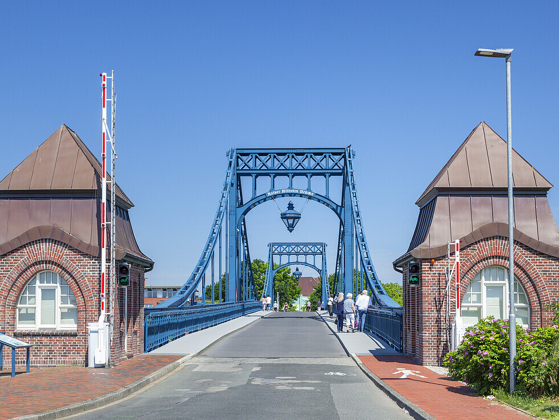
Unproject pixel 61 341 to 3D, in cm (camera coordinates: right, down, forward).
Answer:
(-482, 290, 1545)

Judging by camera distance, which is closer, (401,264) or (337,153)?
(401,264)

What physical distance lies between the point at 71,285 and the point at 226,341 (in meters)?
9.39

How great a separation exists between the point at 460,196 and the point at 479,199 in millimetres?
457

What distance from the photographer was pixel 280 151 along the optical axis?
134 ft

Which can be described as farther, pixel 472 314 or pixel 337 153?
pixel 337 153

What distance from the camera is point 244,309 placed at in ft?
156

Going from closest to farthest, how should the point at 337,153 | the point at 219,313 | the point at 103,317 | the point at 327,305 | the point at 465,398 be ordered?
the point at 465,398 < the point at 103,317 < the point at 219,313 < the point at 337,153 < the point at 327,305

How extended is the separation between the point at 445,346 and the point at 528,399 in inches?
197

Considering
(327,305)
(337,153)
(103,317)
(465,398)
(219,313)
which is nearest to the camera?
(465,398)

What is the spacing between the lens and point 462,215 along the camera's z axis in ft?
53.5

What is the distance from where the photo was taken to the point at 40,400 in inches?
418

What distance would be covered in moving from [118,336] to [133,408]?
574 centimetres

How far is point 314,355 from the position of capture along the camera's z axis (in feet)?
62.2

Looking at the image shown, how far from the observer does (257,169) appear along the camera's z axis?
1643 inches

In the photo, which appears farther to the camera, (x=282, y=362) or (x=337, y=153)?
(x=337, y=153)

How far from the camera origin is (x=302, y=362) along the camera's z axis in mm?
17179

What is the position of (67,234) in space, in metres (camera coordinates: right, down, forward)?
(-4.71, 0.55, 15.57)

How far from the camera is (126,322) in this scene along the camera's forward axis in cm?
1693

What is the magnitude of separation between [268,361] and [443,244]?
519 cm

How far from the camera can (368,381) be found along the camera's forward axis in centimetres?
1367

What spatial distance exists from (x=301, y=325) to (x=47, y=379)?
24.2 metres

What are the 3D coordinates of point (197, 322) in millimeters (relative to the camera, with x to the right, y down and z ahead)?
(-3331, 4565, 28514)
